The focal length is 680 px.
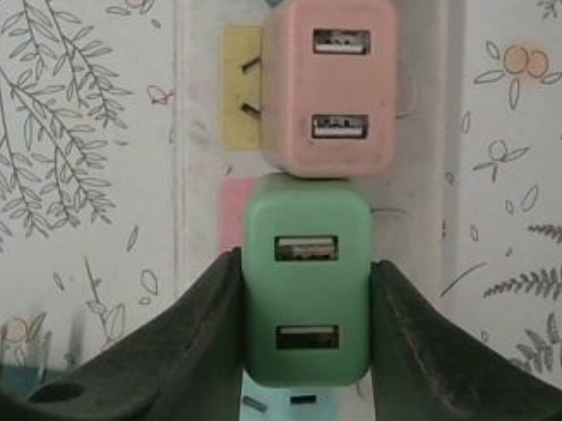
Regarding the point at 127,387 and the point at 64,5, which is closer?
the point at 127,387

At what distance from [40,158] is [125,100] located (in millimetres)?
32

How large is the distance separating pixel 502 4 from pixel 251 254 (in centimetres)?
14.1

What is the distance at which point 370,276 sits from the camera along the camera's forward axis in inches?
5.37

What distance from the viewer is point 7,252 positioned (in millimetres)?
213

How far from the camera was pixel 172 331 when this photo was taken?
0.10m

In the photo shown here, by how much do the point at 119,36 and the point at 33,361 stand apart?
10.6 cm

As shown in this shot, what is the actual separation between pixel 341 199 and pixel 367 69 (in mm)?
28

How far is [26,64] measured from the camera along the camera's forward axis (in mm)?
207

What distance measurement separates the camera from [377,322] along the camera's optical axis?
0.10 metres

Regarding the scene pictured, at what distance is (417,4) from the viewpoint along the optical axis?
189mm

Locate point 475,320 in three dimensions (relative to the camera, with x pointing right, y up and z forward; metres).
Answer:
(0.068, -0.039, 0.235)

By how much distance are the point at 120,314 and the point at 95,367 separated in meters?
0.14

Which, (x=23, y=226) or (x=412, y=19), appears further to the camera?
(x=23, y=226)

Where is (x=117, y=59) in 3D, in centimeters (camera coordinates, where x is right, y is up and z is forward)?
(-5.1, 4.7, 21.0)

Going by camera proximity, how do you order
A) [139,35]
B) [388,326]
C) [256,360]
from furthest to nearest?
[139,35], [256,360], [388,326]

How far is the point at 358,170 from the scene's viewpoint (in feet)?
0.47

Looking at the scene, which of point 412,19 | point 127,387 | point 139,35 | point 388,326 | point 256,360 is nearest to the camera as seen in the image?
point 127,387

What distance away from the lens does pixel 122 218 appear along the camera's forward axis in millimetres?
216

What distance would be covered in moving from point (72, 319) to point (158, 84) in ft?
0.26

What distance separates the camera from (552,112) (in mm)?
229

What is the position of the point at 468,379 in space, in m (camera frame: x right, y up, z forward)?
(0.023, -0.020, 0.080)

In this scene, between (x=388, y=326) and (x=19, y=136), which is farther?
(x=19, y=136)
